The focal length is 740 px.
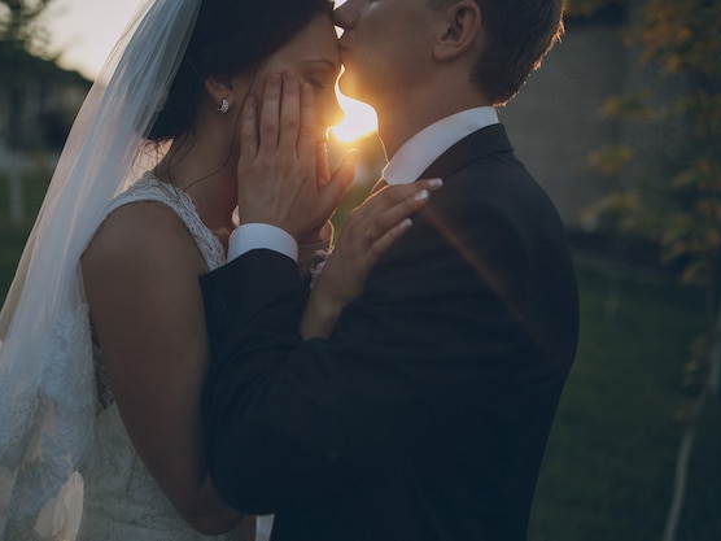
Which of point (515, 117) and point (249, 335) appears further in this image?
point (515, 117)

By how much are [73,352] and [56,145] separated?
36.0m

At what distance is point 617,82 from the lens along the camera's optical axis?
17.6 m

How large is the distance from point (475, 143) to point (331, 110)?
0.60 metres

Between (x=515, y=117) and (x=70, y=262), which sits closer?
(x=70, y=262)

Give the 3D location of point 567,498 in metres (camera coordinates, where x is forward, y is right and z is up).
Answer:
(5.84, 1.63, -1.80)

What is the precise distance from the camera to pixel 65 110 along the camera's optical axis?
122 ft

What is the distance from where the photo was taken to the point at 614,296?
42.7 ft

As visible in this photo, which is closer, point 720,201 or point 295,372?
point 295,372

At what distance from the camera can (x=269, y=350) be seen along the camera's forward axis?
170 centimetres

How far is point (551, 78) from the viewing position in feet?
59.1

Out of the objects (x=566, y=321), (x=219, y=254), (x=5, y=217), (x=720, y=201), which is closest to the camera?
(x=566, y=321)

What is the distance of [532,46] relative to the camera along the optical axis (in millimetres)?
2072

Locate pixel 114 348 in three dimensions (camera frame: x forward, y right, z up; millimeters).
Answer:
(2039, -687, -217)

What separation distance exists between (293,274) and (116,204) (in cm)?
65

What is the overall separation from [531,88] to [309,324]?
17720 millimetres

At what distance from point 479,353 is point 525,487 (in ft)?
1.85

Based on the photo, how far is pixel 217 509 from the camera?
2095mm

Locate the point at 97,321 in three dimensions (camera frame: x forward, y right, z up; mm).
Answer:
(2083, -750, -144)

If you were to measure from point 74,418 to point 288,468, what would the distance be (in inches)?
37.3

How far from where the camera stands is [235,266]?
1914 millimetres

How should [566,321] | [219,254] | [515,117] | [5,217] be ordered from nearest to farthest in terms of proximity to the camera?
[566,321] < [219,254] < [515,117] < [5,217]

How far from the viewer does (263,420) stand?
5.23 ft
